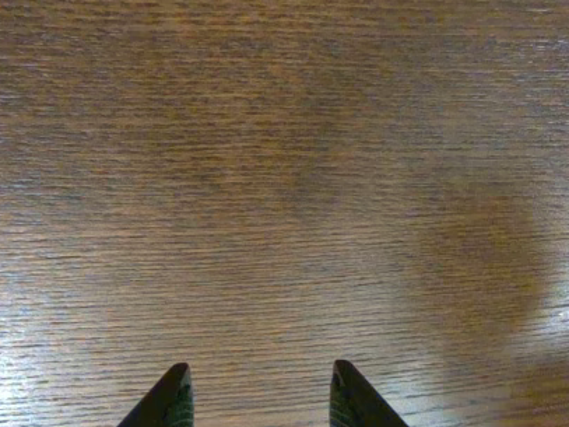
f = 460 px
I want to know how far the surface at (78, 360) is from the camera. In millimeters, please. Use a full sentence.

The surface at (78, 360) has a depth from the camera of 132 mm.

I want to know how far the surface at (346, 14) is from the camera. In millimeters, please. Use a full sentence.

The surface at (346, 14) has a depth from the camera of 109 mm.

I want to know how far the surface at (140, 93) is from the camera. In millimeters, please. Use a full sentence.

The surface at (140, 93) has a depth from the camera of 109 mm.

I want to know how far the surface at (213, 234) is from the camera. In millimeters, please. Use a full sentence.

The surface at (213, 234) has a depth from the camera of 124 mm.

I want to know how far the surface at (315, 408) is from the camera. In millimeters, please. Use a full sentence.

The surface at (315, 408) has a depth from the camera of 149 mm.

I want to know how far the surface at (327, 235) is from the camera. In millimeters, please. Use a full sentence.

The surface at (327, 235) has a depth from the camera of 128 mm.

